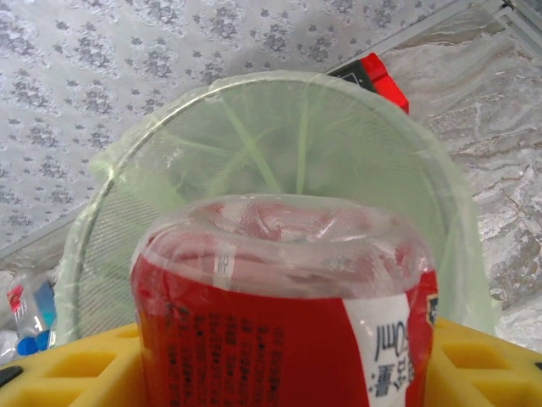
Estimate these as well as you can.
Q1. What's the depth to the red-labelled bottle at (x=284, y=322)?
1) 52 mm
2) 37 mm
A1. 1

Q2. I want to know how far the surface at (x=284, y=159) is from the camera.
1) 341 mm
2) 1358 mm
3) 856 mm
4) 540 mm
A2. 1

Q3. 530 mm — is the surface at (x=328, y=125) closer than that to the camera?
1) No
2) Yes
A3. 2

Q4. Distance of the surface at (x=503, y=287) from the lens?
1) 247 mm
2) 580 mm
3) 379 mm
A4. 3

Q5. So how far away from us is the surface at (x=63, y=264) in this picture?
1) 115 mm
2) 513 mm
3) 243 mm
A5. 3

Q6. How much further away from here is the surface at (x=350, y=58) than the surface at (x=37, y=365)?
1) 1057 mm
2) 526 mm
A6. 2

Q7. Camera distance of the surface at (x=153, y=137)?
1) 539 mm
2) 266 mm
3) 379 mm
4) 766 mm
A7. 2

Q8. Please compute the straight-line distance between the surface at (x=37, y=365) and the surface at (x=153, y=137).
1) 224 mm
2) 103 mm
A8. 1

